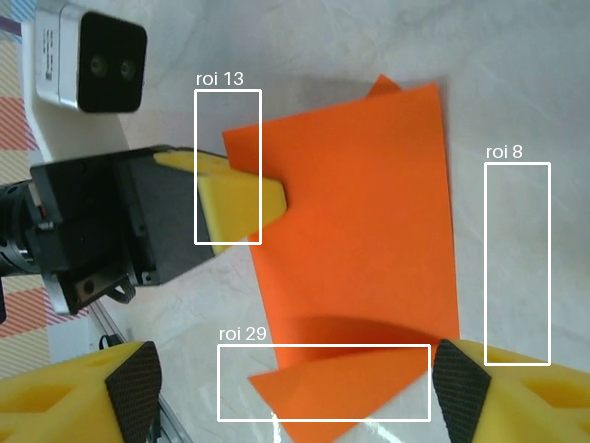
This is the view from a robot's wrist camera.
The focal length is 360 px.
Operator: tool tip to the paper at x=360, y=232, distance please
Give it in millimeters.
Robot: 75
